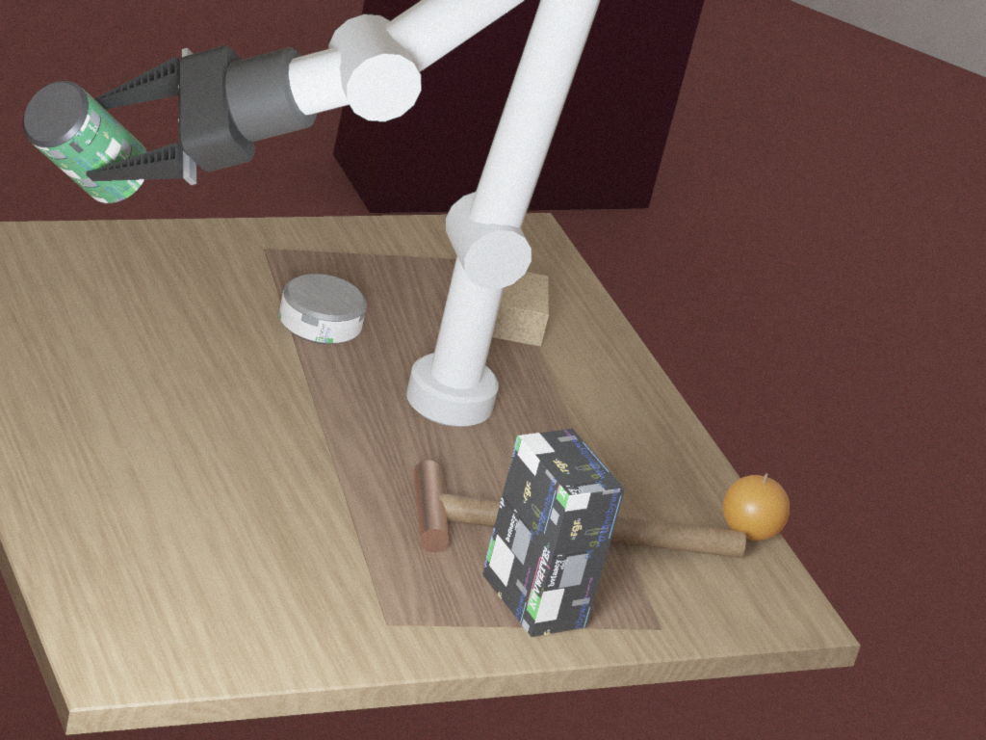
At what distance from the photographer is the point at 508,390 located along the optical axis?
10.113 ft

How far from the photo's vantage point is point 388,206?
4.76 meters

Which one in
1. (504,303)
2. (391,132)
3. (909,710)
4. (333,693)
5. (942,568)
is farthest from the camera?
(391,132)

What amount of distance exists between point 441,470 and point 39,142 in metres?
0.50

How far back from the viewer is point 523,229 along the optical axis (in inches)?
132.61

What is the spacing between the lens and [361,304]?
3094mm

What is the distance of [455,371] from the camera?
2990 millimetres

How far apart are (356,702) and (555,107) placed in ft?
1.94

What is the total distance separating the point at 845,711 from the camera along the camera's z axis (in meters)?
3.94

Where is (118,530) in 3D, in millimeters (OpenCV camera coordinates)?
(-334, 143, 2754)

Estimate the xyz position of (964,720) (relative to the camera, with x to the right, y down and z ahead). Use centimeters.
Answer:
(60.8, 45.2, 397.6)

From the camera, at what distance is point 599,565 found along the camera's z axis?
2733 millimetres

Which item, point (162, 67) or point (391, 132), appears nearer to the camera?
point (162, 67)

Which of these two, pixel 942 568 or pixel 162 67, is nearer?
pixel 162 67

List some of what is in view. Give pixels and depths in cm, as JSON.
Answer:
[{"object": "hammer", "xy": [487, 510], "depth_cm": 285.9}, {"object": "box", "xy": [553, 532], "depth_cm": 269.2}]

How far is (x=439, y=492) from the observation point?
2.86m

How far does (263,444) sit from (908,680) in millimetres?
1384

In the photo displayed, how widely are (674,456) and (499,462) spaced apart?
0.19 meters
